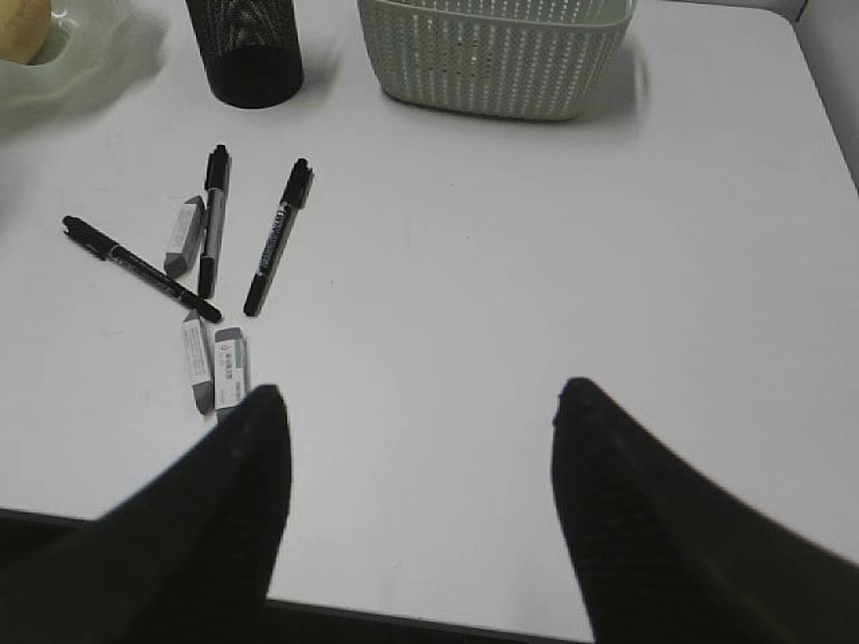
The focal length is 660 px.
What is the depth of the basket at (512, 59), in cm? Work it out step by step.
Physical size ≈ 17.2 cm
Edges: (371, 59), (611, 59)
Size in the image = 611 - 371 = 240 px
Distance from the camera = focal length * physical size / size in the image = 660 * 17.2 / 240 = 47.3 cm
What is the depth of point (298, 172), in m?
0.453
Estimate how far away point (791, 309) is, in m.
0.399
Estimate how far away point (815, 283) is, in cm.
41.1
